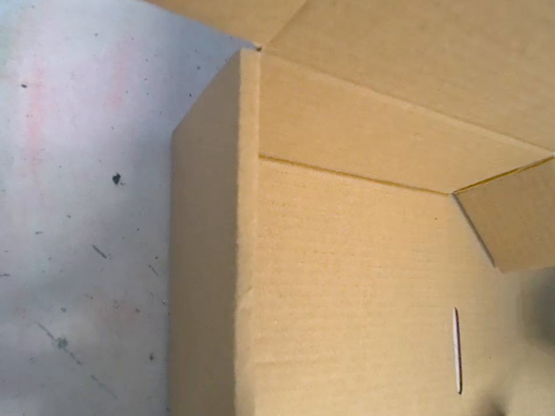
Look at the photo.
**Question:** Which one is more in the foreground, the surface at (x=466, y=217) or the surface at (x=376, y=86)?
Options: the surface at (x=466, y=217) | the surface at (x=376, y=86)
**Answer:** the surface at (x=376, y=86)

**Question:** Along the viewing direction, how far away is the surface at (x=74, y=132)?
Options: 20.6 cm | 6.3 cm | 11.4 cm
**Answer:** 11.4 cm

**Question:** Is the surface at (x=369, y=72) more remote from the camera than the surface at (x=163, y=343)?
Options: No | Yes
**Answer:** No

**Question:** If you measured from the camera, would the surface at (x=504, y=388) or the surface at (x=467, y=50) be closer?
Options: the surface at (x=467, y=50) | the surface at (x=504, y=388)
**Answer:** the surface at (x=467, y=50)

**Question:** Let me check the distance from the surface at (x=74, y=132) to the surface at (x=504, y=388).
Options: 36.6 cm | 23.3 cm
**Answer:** 23.3 cm

